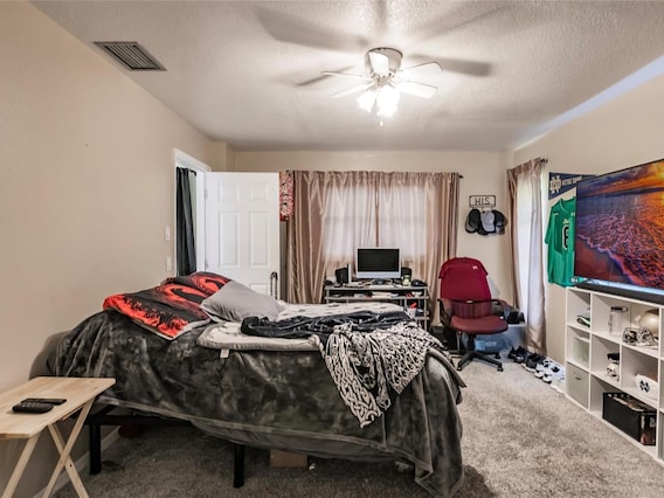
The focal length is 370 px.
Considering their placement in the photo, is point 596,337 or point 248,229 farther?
point 248,229

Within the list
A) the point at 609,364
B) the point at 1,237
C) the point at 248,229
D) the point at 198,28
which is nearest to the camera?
the point at 1,237

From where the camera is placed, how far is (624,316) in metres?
2.62

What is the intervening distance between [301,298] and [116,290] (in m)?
2.49

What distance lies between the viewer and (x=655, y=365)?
8.02ft

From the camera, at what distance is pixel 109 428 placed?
2.48 m

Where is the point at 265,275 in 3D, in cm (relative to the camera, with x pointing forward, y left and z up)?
(409, 72, -29)

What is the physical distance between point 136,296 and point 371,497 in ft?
5.57

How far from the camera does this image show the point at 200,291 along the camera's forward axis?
2.71m

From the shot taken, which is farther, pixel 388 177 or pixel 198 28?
pixel 388 177

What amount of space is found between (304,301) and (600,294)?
3.18 metres

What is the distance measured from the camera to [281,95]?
2.97 meters

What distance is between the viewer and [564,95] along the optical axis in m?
2.86

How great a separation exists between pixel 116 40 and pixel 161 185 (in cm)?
123

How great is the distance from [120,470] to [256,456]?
755 millimetres

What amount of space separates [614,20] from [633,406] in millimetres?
2341

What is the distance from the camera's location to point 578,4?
5.76 feet

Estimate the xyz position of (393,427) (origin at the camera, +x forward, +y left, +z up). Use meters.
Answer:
(1.83, -0.31, -0.89)

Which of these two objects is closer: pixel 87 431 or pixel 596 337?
pixel 87 431

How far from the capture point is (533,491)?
188 centimetres

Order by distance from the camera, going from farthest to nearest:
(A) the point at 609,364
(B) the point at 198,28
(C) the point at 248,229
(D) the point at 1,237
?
(C) the point at 248,229, (A) the point at 609,364, (B) the point at 198,28, (D) the point at 1,237

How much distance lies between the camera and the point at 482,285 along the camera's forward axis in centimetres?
397

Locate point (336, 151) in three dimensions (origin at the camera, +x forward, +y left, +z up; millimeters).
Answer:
(4916, -62, 1296)
